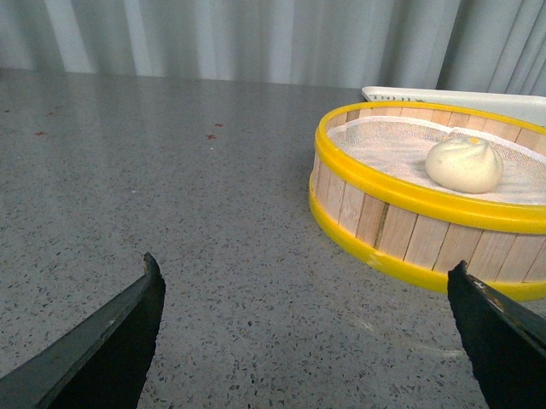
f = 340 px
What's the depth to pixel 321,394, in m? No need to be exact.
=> 0.16
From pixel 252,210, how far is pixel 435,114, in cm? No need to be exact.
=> 23
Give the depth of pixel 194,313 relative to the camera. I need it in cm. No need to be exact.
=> 19
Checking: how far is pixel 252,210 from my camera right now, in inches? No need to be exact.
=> 11
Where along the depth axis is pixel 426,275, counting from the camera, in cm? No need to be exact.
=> 21
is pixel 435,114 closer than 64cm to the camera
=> yes
